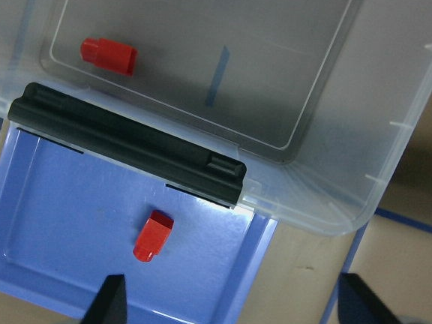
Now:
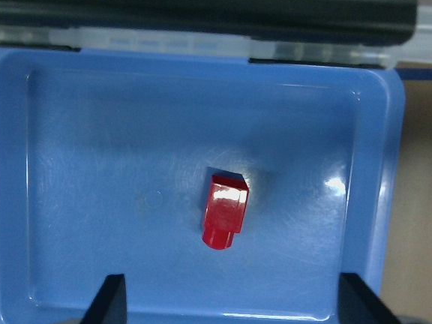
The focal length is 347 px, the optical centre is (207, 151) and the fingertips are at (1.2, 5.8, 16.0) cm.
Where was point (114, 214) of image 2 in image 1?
[79, 216]
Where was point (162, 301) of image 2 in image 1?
[94, 283]
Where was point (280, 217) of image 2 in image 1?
[190, 251]
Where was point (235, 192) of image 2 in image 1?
[161, 228]
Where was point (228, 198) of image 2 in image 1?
[155, 230]
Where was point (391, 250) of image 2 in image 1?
[256, 294]
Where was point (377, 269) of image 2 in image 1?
[239, 305]
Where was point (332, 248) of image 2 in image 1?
[218, 281]
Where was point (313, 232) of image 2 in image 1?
[208, 267]
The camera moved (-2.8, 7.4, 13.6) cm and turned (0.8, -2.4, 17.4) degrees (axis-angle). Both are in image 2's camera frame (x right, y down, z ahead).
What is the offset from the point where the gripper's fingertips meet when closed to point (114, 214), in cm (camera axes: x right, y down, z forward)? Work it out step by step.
Match in image 1: (79, 216)
Lens distortion: small
Corrected for the turn = (79, 216) rotated by (-0.8, 2.4, -17.4) degrees = (120, 253)
Disparity in y = 253 - 214 = 39 px
Pixels from centre = 253 - 151 = 102 px
Depth = (focal length · move down - pixels from centre · move ahead) / disparity = (347 · 7.4 - 102 · 13.6) / 39 = (2567.8 - 1387.2) / 39 = 1180.6 / 39 = 30.3 cm
Right of the camera = (x - centre x) · depth / focal length = (114 - 207) · 30.3 / 347 = -8.1 cm
Down from the camera = (y - centre y) · depth / focal length = (214 - 151) · 30.3 / 347 = 5.5 cm
From the fingertips = (right, down, depth) - fingertips = (-8.1, 5.5, 30.3) - (1.2, 5.8, 16.0) = (-9.3, -0.3, 14.3) cm
Would closing now pinch that exact spot? no
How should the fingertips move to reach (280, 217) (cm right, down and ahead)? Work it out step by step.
Match in image 1: (190, 251)
Lens distortion: small
Corrected for the turn = (190, 251) rotated by (-0.8, 2.4, -17.4) degrees = (236, 255)
Disparity in x = 236 - 280 = -44 px
Pixels from centre = 236 - 207 = 29 px
Depth = (focal length · move right - pixels from centre · move ahead) / disparity = (347 · (-2.8) - 29 · 13.6) / (-44) = (-971.6 - 394.4) / (-44) = -1366 / (-44) = 31.0 cm
Right of the camera = (x - centre x) · depth / focal length = (280 - 207) · 31.0 / 347 = 6.5 cm
Down from the camera = (y - centre y) · depth / focal length = (217 - 151) · 31.0 / 347 = 5.9 cm
From the fingertips = (right, down, depth) - fingertips = (6.5, 5.9, 31.0) - (1.2, 5.8, 16.0) = (5.3, 0.1, 15.0) cm
Would closing now pinch that exact spot? no
